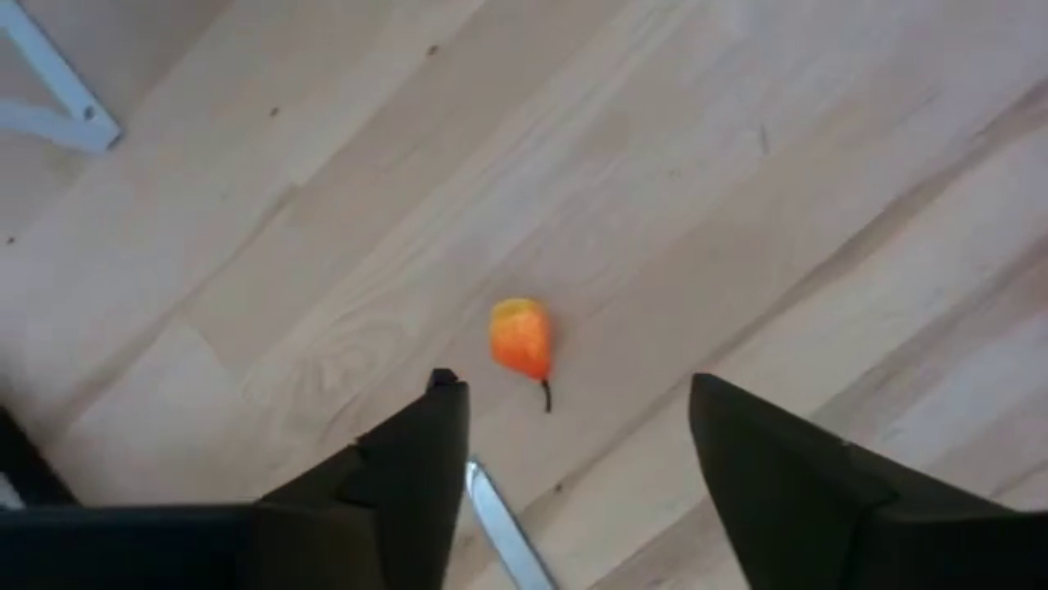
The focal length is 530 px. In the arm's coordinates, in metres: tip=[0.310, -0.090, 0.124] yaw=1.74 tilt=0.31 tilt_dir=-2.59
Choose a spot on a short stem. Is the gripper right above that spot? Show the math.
Short stem: pixel (547, 390)
Going straight down, the gripper lands at: (585, 323)
Error right in the picture: about -0.017 m
Error up in the picture: about -0.031 m
Picture right, in the arm's axes = (cos(yaw), sin(yaw)) = (cos(1.74), sin(1.74)) = (-0.168, 0.986)
Picture up, in the arm's axes = (-sin(yaw), cos(yaw)) = (-0.986, -0.168)
Move = error right * picture right + error up * picture up = -0.017 * (-0.168, 0.986) + (-0.031) * (-0.986, -0.168) = (0.033, -0.012) m
Goal = tip + move = (0.310, -0.090) + (0.033, -0.012) = (0.343, -0.102) m
Distance to move = sqrt(0.033^2 + (-0.012)^2) = 0.035 m
Lined up (within 0.02 m)? 0.035 >= 0.02, so no
